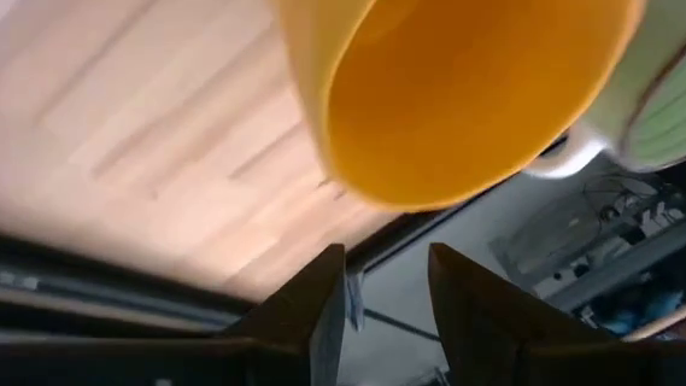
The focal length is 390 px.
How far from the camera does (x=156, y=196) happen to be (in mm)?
216

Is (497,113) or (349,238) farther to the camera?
(349,238)

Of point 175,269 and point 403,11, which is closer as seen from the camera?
point 403,11

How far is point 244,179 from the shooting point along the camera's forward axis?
0.230m

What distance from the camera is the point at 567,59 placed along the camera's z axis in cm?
13.0

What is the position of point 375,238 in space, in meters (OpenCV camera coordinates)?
(0.028, 0.038, 0.328)

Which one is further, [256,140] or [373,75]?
[256,140]

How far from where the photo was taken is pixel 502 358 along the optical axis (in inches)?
2.56

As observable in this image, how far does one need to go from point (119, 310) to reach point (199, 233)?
82mm

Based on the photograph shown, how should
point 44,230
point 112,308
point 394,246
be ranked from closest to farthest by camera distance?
1. point 44,230
2. point 112,308
3. point 394,246

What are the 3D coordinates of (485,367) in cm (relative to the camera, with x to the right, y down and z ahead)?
(2.6, 3.2, 7.1)

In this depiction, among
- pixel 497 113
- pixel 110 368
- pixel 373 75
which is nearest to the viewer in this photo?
pixel 110 368

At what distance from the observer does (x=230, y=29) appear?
16.3 cm

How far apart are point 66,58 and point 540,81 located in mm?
178

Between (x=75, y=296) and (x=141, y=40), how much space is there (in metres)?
0.176

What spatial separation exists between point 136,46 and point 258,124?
6.6 centimetres

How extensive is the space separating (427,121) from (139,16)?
11.8 cm

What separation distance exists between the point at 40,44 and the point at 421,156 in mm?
146

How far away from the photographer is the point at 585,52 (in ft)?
0.407

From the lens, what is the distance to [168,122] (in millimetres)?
185

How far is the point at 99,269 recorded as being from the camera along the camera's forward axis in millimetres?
243

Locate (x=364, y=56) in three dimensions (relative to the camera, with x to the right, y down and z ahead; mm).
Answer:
(10, -63, 178)

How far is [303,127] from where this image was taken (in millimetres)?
216
